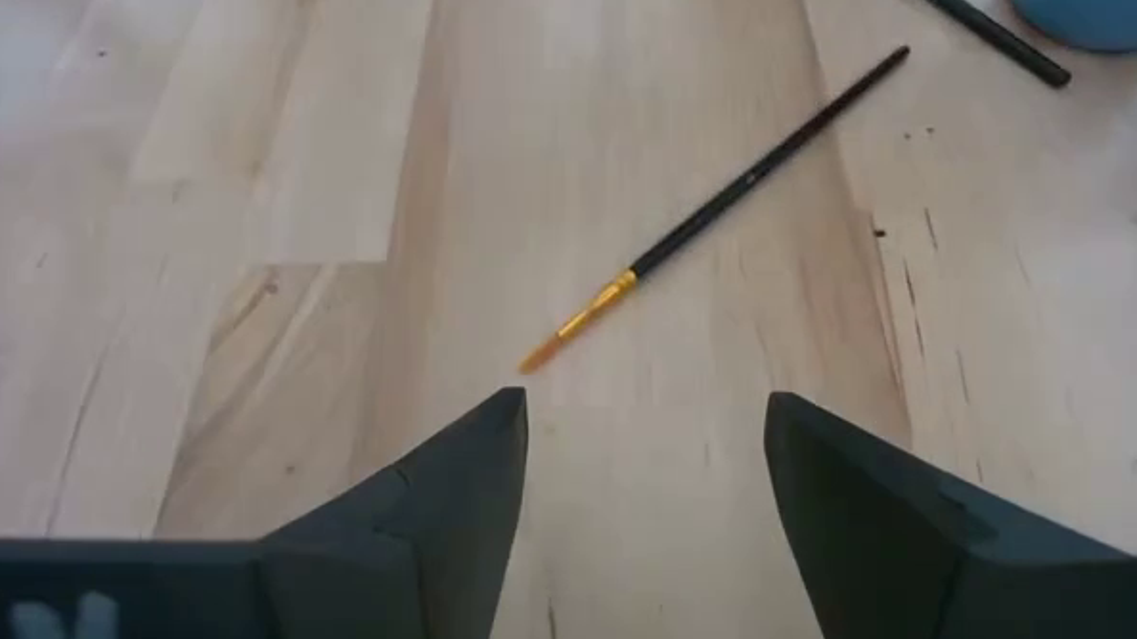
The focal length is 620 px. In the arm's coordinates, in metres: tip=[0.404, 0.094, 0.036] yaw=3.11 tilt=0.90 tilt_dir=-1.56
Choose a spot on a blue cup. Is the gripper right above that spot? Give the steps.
Blue cup: pixel (1105, 14)
Spot straight below the gripper: (650, 499)
Error right in the picture ≈ 0.151 m
Error up in the picture ≈ 0.148 m
Picture right, in the arm's axes = (cos(yaw), sin(yaw)) = (cos(3.11), sin(3.11)) = (-1.000, 0.032)
Picture up, in the arm's axes = (-sin(yaw), cos(yaw)) = (-0.032, -1.000)
Move = error right × picture right + error up × picture up = 0.151 × (-1.000, 0.032) + 0.148 × (-0.032, -1.000) = (-0.156, -0.143) m
New position = tip + move = (0.404, 0.094) + (-0.156, -0.143) = (0.248, -0.049) m
Distance to move = √((-0.156)² + (-0.143)²) = 0.212 m
Lined up (within 0.02 m)? 0.212 ≥ 0.02, so no
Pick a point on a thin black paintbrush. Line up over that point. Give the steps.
Thin black paintbrush: pixel (747, 180)
Spot straight below the gripper: (650, 499)
Error right in the picture ≈ 0.033 m
Error up in the picture ≈ 0.094 m
Picture right, in the arm's axes = (cos(yaw), sin(yaw)) = (cos(3.11), sin(3.11)) = (-1.000, 0.032)
Picture up, in the arm's axes = (-sin(yaw), cos(yaw)) = (-0.032, -1.000)
Move = error right × picture right + error up × picture up = 0.033 × (-1.000, 0.032) + 0.094 × (-0.032, -1.000) = (-0.036, -0.093) m
New position = tip + move = (0.404, 0.094) + (-0.036, -0.093) = (0.368, 0.001) m
Distance to move = √((-0.036)² + (-0.093)²) = 0.100 m
Lined up to begin with (within 0.02 m)? 0.100 ≥ 0.02, so no
